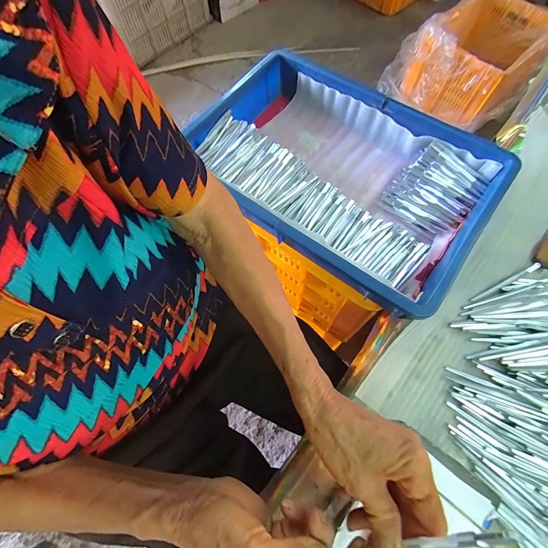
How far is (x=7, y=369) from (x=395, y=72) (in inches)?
80.19

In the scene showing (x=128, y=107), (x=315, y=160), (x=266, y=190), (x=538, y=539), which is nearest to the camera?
(x=128, y=107)

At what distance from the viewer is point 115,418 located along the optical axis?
0.853ft

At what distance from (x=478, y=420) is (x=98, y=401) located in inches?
15.13

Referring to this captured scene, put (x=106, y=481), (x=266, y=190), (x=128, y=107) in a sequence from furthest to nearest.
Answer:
(x=266, y=190) → (x=106, y=481) → (x=128, y=107)

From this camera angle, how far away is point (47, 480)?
0.746 ft

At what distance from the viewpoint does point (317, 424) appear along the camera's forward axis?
203 millimetres

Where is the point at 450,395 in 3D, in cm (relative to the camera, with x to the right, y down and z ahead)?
(20.5, 14.1, 33.9)

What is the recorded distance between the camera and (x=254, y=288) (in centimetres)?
25.6

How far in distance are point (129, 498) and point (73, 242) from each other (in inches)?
7.41

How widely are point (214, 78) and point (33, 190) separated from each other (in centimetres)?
173.3

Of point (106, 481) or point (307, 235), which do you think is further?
point (307, 235)

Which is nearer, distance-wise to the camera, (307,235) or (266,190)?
(307,235)

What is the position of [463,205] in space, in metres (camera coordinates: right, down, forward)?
(0.277, -0.100, 0.426)

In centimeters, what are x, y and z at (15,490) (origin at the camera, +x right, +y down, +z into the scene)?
(-19.3, 16.2, 21.8)

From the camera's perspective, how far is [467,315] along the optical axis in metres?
0.370

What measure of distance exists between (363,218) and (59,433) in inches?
17.00

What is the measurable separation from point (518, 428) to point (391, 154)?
421 millimetres

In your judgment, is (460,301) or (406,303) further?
(460,301)

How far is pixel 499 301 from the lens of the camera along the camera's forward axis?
372 millimetres

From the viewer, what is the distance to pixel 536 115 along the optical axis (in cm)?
47.1

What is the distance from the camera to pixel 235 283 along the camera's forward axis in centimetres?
26.6

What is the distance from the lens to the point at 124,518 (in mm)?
205
